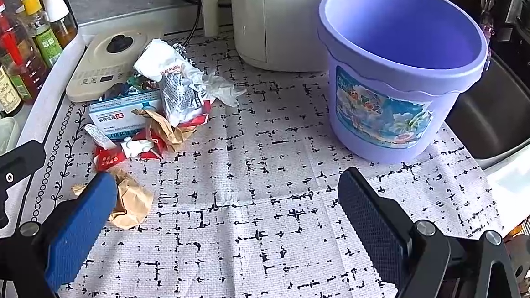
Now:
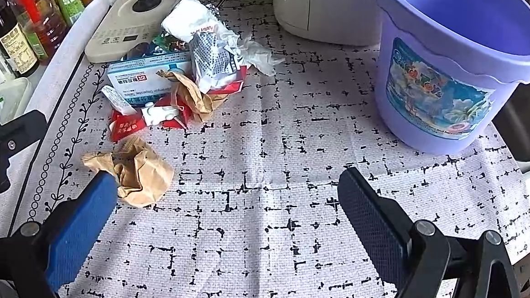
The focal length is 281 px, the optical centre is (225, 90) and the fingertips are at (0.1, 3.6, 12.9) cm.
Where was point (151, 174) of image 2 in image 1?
[133, 199]
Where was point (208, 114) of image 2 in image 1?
[179, 145]
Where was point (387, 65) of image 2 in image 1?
[334, 90]
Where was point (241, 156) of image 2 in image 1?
[210, 179]
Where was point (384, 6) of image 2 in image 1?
[324, 40]
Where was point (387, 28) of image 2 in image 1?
[329, 58]
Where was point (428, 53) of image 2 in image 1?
[363, 79]
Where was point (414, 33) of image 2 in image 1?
[349, 63]
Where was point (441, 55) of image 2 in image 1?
[374, 79]
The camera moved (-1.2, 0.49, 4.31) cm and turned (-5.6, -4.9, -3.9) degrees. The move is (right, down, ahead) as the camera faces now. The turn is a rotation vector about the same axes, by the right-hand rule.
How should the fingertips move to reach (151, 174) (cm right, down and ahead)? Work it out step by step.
Same point in image 1: (133, 199)
Lens distortion: too large to triangulate
Depth ≈ 25.4 cm
Right of the camera ≈ -7.1 cm
Down from the camera ≈ 8.0 cm
From the fingertips = (right, down, depth) − fingertips = (-7.1, 8.0, 25.4) − (0.1, 3.6, 12.9) = (-7.2, 4.4, 12.5) cm
Would closing now pinch that exact spot? no
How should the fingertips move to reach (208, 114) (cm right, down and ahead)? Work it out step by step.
Same point in image 1: (179, 145)
Lens distortion: small
Without the rotation = (179, 145) rotated by (5.6, 4.9, 3.9) degrees = (201, 114)
Parallax in x = 201 − 208 = -7 px, too small to triangulate
Depth ≈ 31.2 cm
Right of the camera = (x − centre x) × depth / focal length = (208 − 225) × 31.2 / 281 = -1.9 cm
Down from the camera = (y − centre y) × depth / focal length = (114 − 90) × 31.2 / 281 = 2.7 cm
From the fingertips = (right, down, depth) − fingertips = (-1.9, 2.7, 31.2) − (0.1, 3.6, 12.9) = (-2.0, -0.9, 18.3) cm
Would closing now pinch that exact spot? no
